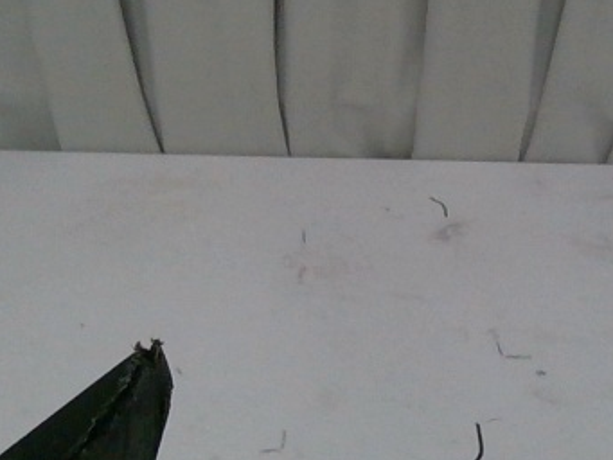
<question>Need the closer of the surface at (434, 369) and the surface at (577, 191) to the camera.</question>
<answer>The surface at (434, 369) is closer.</answer>
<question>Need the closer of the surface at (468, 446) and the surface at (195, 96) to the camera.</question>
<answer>The surface at (468, 446) is closer.</answer>
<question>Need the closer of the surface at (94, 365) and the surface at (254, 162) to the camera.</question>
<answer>The surface at (94, 365) is closer.</answer>
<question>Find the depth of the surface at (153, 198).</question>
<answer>Close to 64.4cm.</answer>
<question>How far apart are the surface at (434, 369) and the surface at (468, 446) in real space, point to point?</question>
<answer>Around 6.4cm, point to point.</answer>
